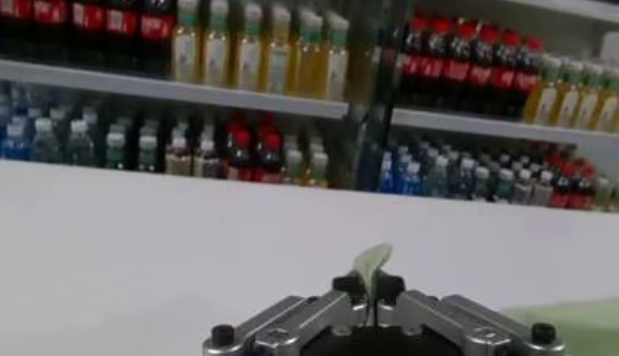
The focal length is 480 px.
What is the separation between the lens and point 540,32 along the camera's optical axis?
1.593 meters

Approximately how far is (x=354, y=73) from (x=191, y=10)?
1.345 ft

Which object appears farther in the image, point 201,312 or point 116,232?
point 116,232

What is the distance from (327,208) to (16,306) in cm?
26.4

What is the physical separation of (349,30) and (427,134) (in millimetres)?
472

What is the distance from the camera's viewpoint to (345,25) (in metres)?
1.179

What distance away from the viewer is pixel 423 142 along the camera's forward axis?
4.768 ft

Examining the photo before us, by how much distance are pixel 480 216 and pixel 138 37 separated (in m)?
0.902

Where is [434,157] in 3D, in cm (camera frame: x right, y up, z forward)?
(36.0, 5.9, 135.8)

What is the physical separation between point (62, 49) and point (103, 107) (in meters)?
0.243

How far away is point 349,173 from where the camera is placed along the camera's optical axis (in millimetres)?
1230

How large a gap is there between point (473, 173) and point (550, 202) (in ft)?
0.923

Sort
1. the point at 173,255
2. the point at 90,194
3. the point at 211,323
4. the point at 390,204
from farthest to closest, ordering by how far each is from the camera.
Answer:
the point at 390,204, the point at 90,194, the point at 173,255, the point at 211,323

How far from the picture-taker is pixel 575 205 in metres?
1.448

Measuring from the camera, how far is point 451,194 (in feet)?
4.511

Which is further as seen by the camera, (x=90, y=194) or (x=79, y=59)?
(x=79, y=59)

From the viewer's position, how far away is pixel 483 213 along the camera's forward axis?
51.9cm

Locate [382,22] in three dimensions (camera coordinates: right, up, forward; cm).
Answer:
(16.6, 35.3, 107.5)

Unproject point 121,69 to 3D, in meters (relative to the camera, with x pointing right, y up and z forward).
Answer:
(-0.428, 0.248, 1.120)

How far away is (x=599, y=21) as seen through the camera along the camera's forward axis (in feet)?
5.277

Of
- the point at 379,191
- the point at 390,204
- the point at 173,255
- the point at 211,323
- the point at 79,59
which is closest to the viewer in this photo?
the point at 211,323

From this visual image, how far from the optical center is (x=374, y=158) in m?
1.191

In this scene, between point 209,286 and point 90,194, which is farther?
point 90,194
